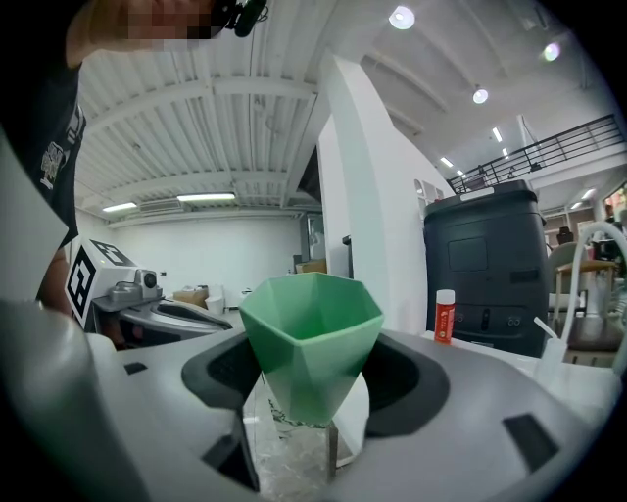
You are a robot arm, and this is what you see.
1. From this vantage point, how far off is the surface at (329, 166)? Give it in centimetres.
about 149.1 cm
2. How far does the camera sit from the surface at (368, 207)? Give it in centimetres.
about 52.8 cm
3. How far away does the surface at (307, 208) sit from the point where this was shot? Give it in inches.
about 147.5 in
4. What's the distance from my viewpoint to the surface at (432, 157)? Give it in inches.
about 158.9 in
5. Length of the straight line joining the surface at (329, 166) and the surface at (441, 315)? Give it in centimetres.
about 163.4 cm
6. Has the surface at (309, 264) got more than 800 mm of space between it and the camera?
yes
